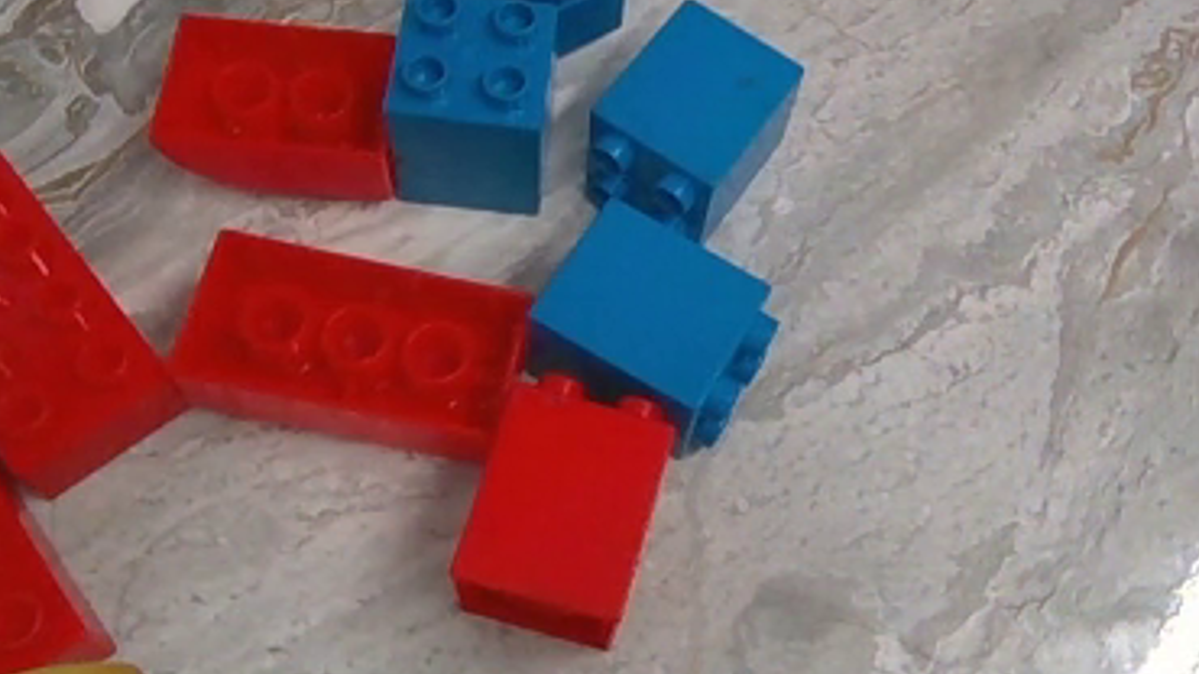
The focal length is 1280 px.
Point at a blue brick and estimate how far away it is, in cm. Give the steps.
Location: (468, 105)
Edges: (387, 92), (545, 108)
Size in the image = √((545 - 387)² + (108 - 92)²) = 159 px
Actual size ≈ 3.2 cm
Distance from the camera = focal length · actual size / size in the image = 1280 · 3.2 / 159 = 25.8 cm
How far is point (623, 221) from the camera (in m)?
0.259
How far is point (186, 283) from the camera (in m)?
0.270
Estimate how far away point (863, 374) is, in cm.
28.8
